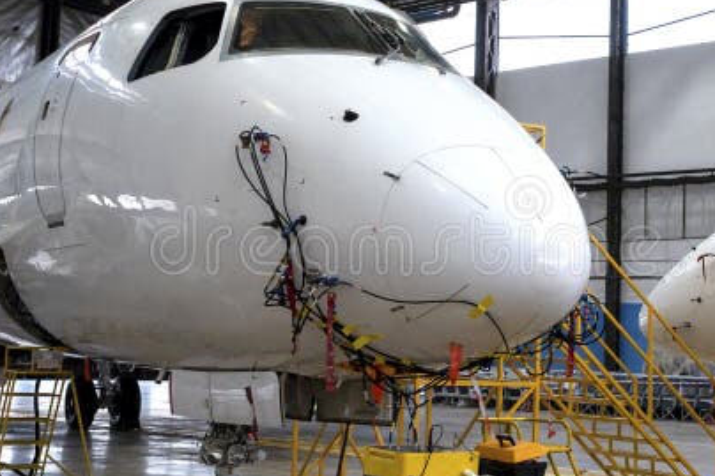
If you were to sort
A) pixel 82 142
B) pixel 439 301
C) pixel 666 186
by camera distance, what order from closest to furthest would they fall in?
pixel 439 301
pixel 82 142
pixel 666 186

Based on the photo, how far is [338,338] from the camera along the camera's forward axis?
21.4ft

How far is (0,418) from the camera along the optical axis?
39.2ft

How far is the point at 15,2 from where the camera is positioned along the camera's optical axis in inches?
1300

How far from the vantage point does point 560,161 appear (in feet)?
112

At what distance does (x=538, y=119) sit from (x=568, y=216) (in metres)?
28.2

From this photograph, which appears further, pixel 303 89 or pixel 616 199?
pixel 616 199

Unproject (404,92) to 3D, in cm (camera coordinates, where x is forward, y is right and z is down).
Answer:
(667, 27, -83)

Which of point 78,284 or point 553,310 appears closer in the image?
point 553,310

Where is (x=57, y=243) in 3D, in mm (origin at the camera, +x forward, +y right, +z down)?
(8095, -2048, 35)

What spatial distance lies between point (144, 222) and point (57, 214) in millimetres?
1178

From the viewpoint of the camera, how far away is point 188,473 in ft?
51.9

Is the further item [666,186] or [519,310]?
[666,186]

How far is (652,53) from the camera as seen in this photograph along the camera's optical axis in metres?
31.8

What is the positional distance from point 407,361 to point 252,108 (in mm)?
1705

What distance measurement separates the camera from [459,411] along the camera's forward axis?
34.0m

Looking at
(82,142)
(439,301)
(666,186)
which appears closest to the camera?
(439,301)

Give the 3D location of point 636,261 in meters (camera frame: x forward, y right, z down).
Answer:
(31.90, 7.72, 0.64)

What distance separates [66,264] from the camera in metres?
8.04

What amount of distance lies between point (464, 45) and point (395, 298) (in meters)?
30.7

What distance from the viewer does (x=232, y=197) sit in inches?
262

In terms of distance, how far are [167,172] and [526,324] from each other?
2345 mm

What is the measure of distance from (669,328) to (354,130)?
5.81m
